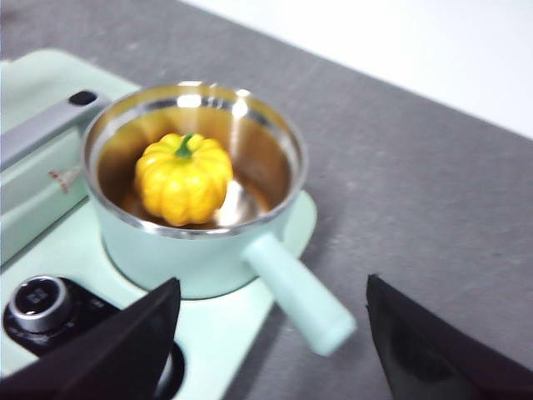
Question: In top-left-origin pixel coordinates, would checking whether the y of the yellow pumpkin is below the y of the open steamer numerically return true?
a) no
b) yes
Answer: b

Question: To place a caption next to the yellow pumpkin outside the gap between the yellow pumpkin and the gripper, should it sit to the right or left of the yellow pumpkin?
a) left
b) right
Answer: a

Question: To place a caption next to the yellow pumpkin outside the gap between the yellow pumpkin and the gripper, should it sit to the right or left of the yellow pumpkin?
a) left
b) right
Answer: a

